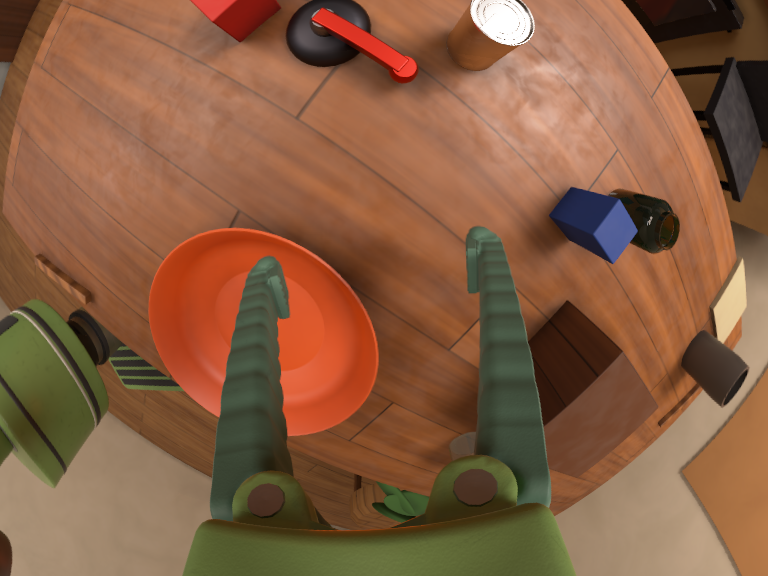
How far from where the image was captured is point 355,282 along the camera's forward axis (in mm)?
351

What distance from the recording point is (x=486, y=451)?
6.3 centimetres

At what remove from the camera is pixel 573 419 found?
0.291 meters

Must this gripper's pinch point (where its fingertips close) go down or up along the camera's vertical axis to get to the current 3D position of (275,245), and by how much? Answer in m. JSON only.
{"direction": "up", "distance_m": 0.026}

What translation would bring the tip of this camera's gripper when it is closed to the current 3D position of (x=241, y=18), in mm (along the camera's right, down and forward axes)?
(-131, -244, -44)

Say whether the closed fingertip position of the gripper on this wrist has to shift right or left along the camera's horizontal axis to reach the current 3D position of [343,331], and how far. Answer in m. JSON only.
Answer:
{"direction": "left", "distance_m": 0.041}

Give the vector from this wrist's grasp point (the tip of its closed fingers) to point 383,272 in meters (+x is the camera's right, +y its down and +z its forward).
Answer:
(0.007, 0.001, 0.114)

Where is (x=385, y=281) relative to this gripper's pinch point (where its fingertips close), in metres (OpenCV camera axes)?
(0.009, 0.011, 0.118)

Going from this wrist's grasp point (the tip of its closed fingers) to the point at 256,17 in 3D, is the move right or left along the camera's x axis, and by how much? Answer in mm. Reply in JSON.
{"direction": "left", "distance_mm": 123}

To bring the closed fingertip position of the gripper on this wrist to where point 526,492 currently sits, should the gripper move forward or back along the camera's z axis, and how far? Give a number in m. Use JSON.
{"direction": "back", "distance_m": 0.182}

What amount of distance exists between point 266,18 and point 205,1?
77 millimetres

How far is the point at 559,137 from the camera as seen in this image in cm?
28.3

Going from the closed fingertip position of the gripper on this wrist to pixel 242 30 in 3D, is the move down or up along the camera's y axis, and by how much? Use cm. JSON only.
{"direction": "up", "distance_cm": 24.8}

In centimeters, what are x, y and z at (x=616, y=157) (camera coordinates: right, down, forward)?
(30.3, -17.0, 28.9)

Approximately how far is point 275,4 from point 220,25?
0.066m

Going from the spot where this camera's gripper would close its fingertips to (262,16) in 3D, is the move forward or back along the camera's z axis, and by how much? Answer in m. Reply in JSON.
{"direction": "back", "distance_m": 0.025}

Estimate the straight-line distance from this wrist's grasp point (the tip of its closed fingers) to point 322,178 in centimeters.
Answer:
13.1

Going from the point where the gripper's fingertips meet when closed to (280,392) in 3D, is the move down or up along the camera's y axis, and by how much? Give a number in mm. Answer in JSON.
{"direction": "down", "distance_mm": 63}

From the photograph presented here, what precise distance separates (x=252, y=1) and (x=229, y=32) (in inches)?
1.61

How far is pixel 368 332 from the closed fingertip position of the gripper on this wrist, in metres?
0.097
